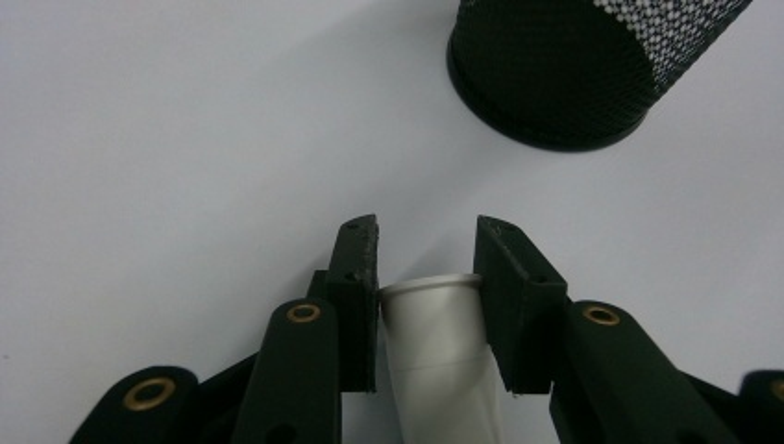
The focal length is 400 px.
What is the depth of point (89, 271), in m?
0.119
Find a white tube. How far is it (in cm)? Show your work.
Location: (435, 343)
Edge pixels: (390, 368), (491, 356)
Span in the image = √((491 − 390)² + (368 − 356)²) = 102 px
True span ≈ 2.1 cm
Depth = focal length × true span / span in the image = 400 × 2.1 / 102 = 8.2 cm
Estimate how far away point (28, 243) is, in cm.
12.2
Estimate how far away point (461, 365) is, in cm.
8.0
